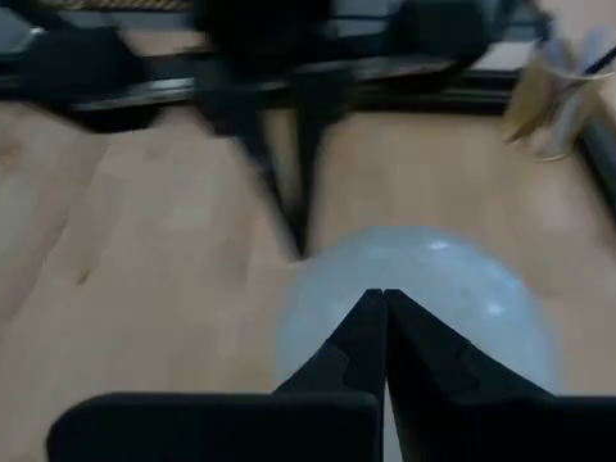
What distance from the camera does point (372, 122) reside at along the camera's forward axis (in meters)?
0.48

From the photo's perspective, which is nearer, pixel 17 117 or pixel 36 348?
pixel 36 348

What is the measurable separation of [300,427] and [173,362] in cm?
29.9

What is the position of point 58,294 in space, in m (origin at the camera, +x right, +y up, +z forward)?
(-0.198, -0.051, 0.348)

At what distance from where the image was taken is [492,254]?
1.175 ft

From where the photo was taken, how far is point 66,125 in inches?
19.23

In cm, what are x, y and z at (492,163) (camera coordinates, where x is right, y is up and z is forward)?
(19.7, 7.2, 43.2)

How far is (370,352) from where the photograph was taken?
0.230 feet

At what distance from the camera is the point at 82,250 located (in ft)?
1.23

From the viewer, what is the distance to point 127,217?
15.67 inches

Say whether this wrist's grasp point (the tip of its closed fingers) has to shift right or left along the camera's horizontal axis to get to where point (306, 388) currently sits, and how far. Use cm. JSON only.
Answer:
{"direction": "left", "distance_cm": 2.0}

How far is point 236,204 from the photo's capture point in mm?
404

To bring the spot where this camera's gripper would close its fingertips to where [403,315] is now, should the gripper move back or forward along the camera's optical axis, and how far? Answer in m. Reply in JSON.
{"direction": "back", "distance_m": 0.021}

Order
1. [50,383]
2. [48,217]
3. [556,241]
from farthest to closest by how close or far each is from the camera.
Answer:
[48,217], [556,241], [50,383]

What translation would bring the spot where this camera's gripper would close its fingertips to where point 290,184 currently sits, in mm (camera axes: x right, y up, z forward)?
(-26, 39, 67)

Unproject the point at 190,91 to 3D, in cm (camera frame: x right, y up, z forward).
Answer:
(-4.5, 5.4, 16.7)

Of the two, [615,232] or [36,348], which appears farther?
[615,232]

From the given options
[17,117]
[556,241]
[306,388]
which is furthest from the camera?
[17,117]

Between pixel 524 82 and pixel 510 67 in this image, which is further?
pixel 510 67

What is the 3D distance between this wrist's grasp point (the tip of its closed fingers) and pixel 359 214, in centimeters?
28.7

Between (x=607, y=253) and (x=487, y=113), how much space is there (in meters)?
0.21

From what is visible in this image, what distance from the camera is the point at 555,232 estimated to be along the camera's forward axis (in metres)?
0.37

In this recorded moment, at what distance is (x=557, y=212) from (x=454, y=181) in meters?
0.10

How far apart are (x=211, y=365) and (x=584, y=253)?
0.33m

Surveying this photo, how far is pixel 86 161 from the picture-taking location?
1.472 feet

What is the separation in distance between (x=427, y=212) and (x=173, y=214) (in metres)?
0.24

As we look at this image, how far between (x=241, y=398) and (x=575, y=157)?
1.670 feet
